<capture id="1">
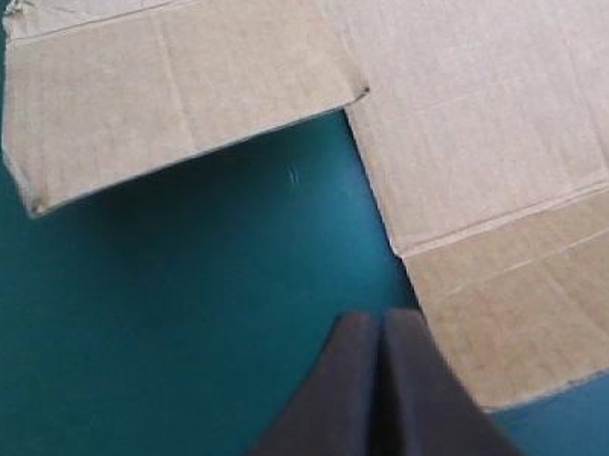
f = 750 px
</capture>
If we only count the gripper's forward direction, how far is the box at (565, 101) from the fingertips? about 140mm
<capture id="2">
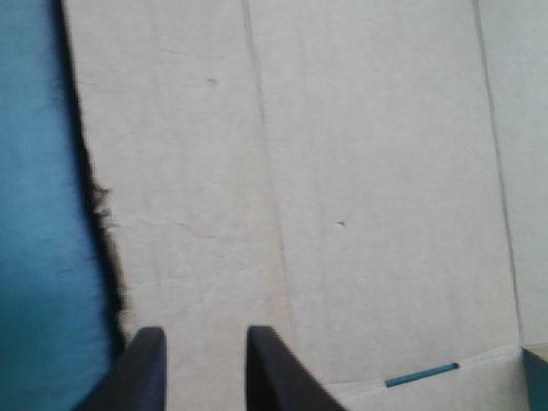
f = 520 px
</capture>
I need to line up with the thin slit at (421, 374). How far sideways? right by 123mm
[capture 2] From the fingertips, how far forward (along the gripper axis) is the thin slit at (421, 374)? about 149mm
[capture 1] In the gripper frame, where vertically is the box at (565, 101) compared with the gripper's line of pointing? up by 5mm
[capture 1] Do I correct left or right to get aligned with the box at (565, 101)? right
